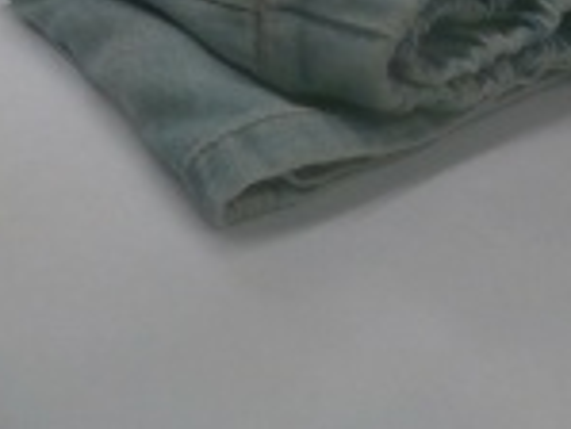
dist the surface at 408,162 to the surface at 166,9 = 9 centimetres.
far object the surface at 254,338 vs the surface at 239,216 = The surface at 239,216.
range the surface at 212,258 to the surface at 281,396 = 5 centimetres.
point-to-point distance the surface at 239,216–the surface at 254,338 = 4 centimetres.
